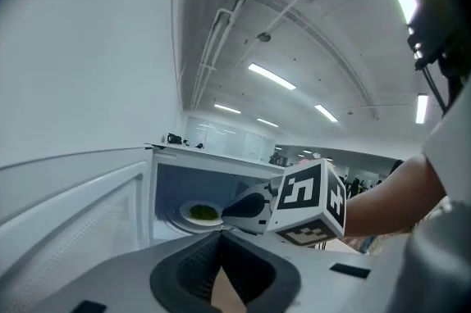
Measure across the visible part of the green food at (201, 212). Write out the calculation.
True span ≈ 8.8 cm
Edges: (190, 212), (217, 212)
Span in pixels = 217 − 190 = 27 px
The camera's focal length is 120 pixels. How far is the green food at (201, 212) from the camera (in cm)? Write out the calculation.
Distance = focal length × true span ÷ span in pixels = 120 × 8.8 ÷ 27 = 39.1 cm
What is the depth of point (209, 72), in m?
2.354
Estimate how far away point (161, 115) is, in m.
1.537
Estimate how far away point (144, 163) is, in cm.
16.7
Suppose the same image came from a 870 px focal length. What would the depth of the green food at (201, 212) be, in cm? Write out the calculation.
Distance = focal length × true span ÷ span in pixels = 870 × 8.8 ÷ 27 = 283.6 cm
